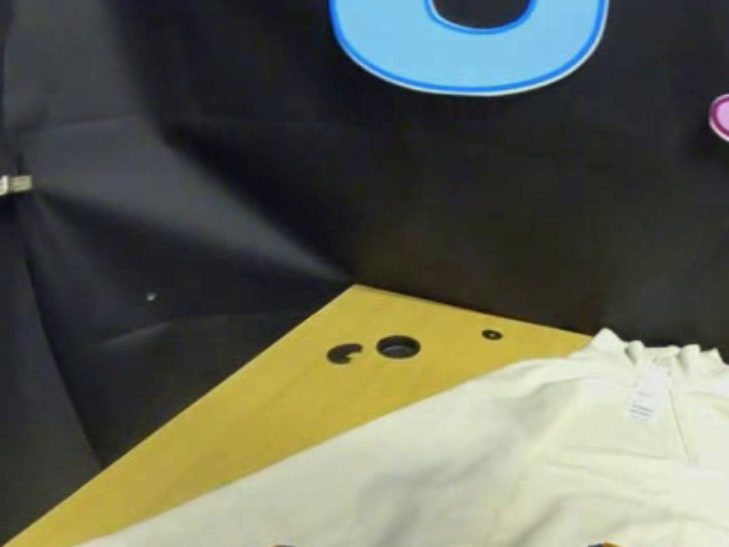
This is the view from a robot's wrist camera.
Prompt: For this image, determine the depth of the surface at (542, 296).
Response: The depth of the surface at (542, 296) is 26.1 inches.

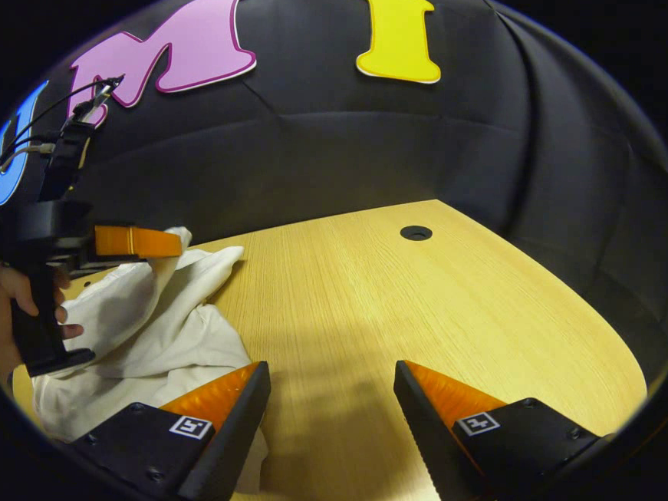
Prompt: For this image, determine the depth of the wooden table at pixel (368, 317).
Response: The depth of the wooden table at pixel (368, 317) is 9.6 inches.

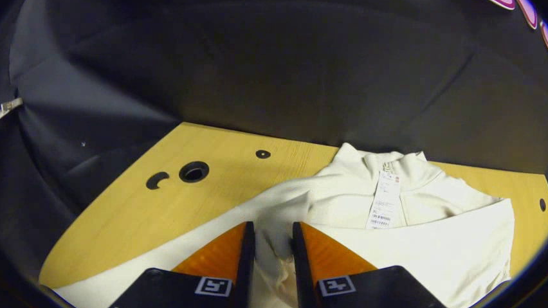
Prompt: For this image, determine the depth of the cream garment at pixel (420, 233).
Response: The depth of the cream garment at pixel (420, 233) is 7.9 inches.

